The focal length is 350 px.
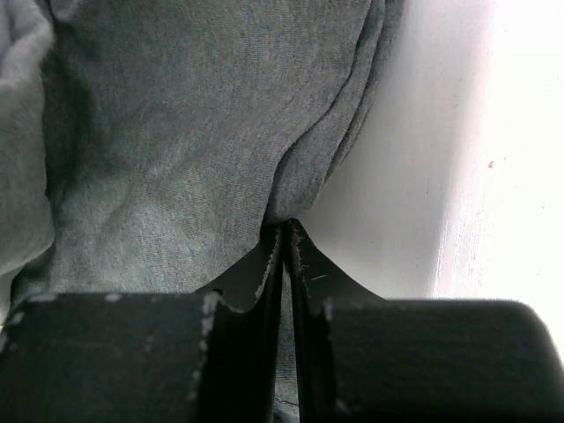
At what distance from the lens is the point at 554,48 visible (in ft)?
0.368

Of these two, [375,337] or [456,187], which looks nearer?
[375,337]

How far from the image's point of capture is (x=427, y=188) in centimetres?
13.4

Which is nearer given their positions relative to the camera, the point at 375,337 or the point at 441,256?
the point at 375,337

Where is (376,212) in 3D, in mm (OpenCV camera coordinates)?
(38, 3, 143)

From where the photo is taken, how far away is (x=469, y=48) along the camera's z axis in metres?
0.124

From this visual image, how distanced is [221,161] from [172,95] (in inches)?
1.72

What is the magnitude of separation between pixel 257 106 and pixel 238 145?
1.9 cm

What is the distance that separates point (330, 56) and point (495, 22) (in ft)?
0.199

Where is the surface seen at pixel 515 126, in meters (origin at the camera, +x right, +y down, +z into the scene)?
(0.082, -0.028, 0.119)

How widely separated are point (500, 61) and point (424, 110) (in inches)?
1.19

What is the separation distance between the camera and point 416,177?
13.6 cm

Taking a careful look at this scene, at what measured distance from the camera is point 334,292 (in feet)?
0.247

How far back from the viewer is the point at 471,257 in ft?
0.419

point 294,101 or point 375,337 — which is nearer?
point 375,337

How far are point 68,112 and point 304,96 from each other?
0.128 metres

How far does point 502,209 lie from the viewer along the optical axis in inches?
4.81

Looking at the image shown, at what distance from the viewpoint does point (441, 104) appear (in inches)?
5.10

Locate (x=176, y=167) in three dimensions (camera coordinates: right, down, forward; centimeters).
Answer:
(-5.3, -1.8, 16.0)

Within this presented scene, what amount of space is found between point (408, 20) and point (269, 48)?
0.057m

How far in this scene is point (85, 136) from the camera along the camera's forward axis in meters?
0.176
